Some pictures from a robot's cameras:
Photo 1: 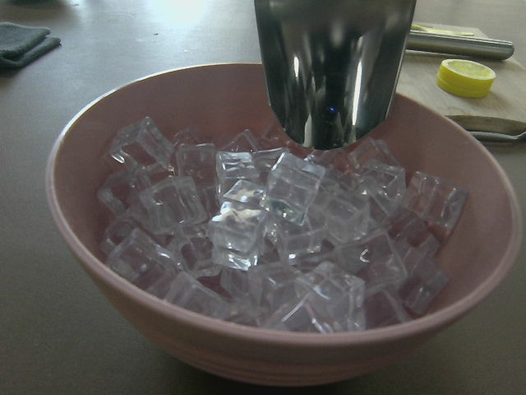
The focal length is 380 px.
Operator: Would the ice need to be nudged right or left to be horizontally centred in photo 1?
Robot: right
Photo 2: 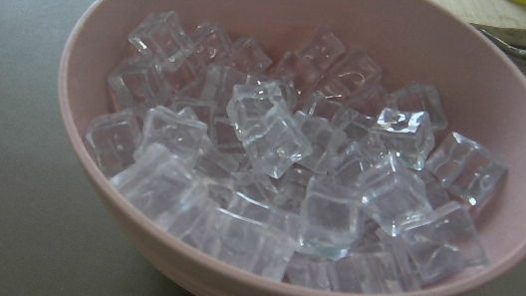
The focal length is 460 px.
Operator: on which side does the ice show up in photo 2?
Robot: right
